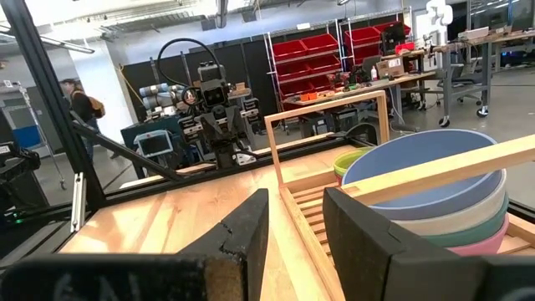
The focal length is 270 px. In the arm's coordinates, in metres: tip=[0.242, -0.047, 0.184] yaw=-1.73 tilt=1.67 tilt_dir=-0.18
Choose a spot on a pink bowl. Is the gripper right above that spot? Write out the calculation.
Pink bowl: at (483, 247)
Where the gripper would land: below the image
Error right in the image ≈ 0.148 m
Error up in the image ≈ 0.098 m
Image right, in the arm's axes = (cos(yaw), sin(yaw)) = (cos(-1.73), sin(-1.73)) = (-0.159, -0.987)
Image up, in the arm's axes = (-sin(yaw), cos(yaw)) = (0.987, -0.159)
Move = error right * image right + error up * image up = 0.148 * (-0.159, -0.987) + 0.098 * (0.987, -0.159) = (0.073, -0.162) m
Goal = tip + move = (0.242, -0.047) + (0.073, -0.162) = (0.315, -0.209) m
Length of the move = sqrt(0.073^2 + (-0.162)^2) = 0.178 m
Lined up (within 0.02 m)? 0.178 >= 0.02, so no
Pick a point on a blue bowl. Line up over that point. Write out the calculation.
Blue bowl: at (416, 149)
Where the gripper would land: below the image
Error right in the image ≈ 0.158 m
Error up in the image ≈ 0.217 m
Image right, in the arm's axes = (cos(yaw), sin(yaw)) = (cos(-1.73), sin(-1.73)) = (-0.159, -0.987)
Image up, in the arm's axes = (-sin(yaw), cos(yaw)) = (0.987, -0.159)
Move = error right * image right + error up * image up = 0.158 * (-0.159, -0.987) + 0.217 * (0.987, -0.159) = (0.189, -0.190) m
Goal = tip + move = (0.242, -0.047) + (0.189, -0.190) = (0.431, -0.237) m
Length of the move = sqrt(0.189^2 + (-0.190)^2) = 0.268 m
Lined up before the move (within 0.02 m)? 0.268 >= 0.02, so no
